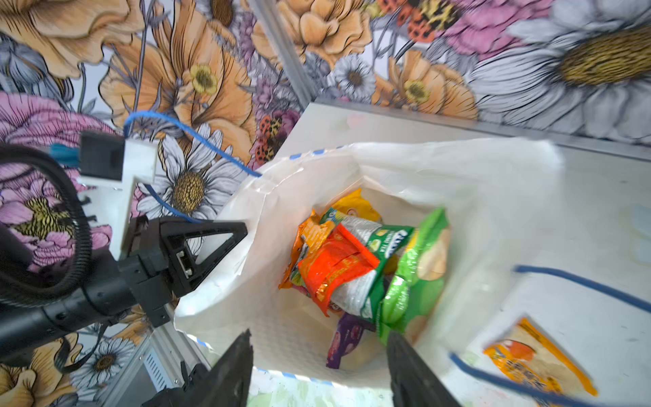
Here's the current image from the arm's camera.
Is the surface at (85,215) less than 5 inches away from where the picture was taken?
no
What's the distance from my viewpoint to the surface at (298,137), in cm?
roughly 69.3 centimetres
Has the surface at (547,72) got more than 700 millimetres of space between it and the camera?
no
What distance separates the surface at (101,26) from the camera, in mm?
roughly 382 millimetres
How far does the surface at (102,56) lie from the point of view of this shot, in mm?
roughly 393 millimetres
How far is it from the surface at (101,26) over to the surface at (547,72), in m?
roughly 0.732 metres
